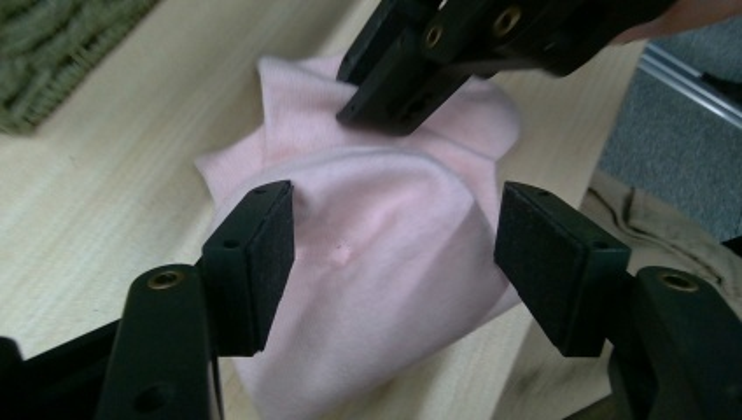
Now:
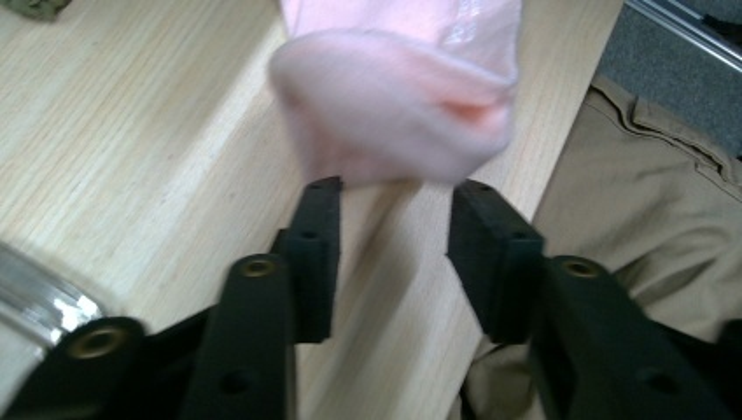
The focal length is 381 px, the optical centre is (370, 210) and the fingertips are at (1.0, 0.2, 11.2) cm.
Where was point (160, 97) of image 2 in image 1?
[132, 215]
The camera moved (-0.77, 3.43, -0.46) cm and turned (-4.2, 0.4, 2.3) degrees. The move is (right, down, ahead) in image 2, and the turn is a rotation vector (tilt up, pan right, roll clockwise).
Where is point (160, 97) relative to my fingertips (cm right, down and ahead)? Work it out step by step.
In image 1: (132, 215)
Lens distortion: small
With the camera's turn undone = (132, 215) rotated by (4.2, -0.4, -2.3) degrees = (128, 197)
Disparity in y = 197 - 97 = 100 px
Pixels from centre = 197 - 210 = -13 px
Depth = (focal length * move down - pixels from centre * move ahead) / disparity = (381 * 3.43 - (-13) * (-0.46)) / 100 = (1306.83 - 5.98) / 100 = 1300.85 / 100 = 13.0 cm
Right of the camera = (x - centre x) * depth / focal length = (160 - 370) * 13.0 / 381 = -7.2 cm
Down from the camera = (y - centre y) * depth / focal length = (97 - 210) * 13.0 / 381 = -3.9 cm
Offset = (right, down, depth) - fingertips = (-7.2, -3.9, 13.0) - (1.0, 0.2, 11.2) = (-8.2, -4.1, 1.8) cm
Between the fingers? no
